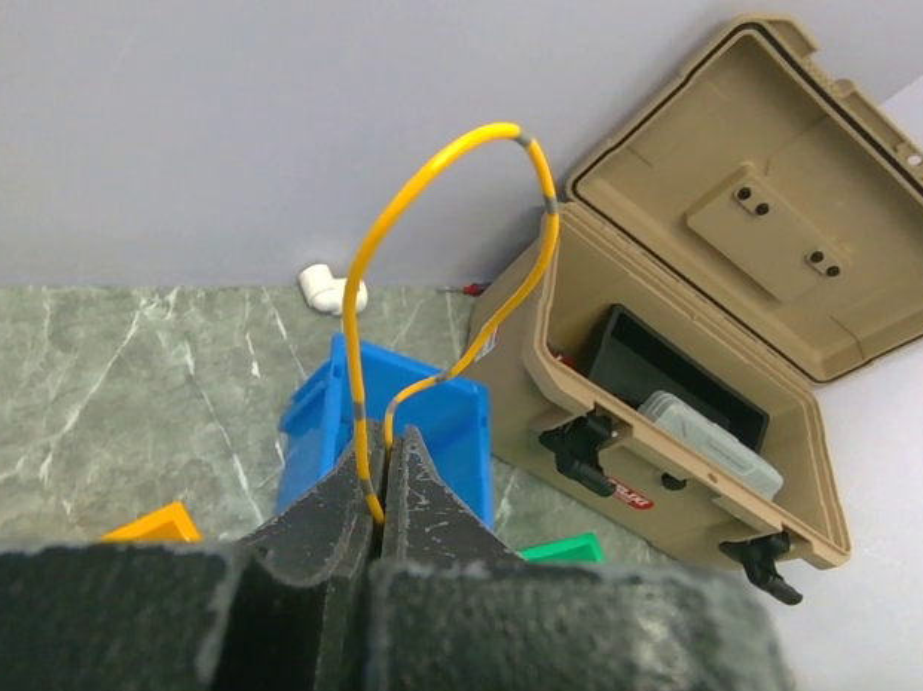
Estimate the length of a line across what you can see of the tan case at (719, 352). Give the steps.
True size ≈ 47.7 cm
Endpoints: (611, 518), (878, 109)
Apparent size = √((878 - 611)² + (518 - 109)²) = 488 px
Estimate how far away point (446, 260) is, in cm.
74.0
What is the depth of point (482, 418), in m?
0.562
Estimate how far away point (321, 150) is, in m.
0.511
